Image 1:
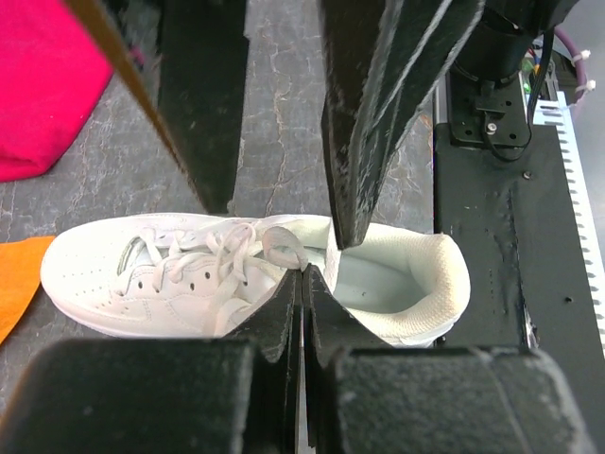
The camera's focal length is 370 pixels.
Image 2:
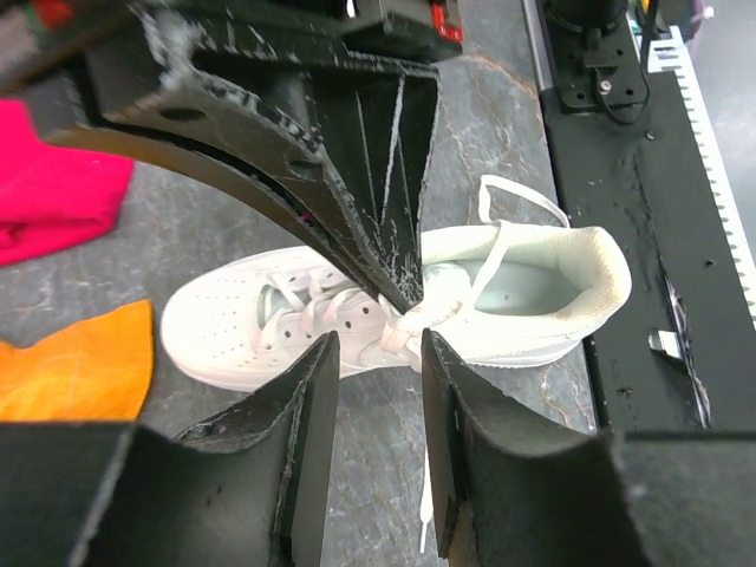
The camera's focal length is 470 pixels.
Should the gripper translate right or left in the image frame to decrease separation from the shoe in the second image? right
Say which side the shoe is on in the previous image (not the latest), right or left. left
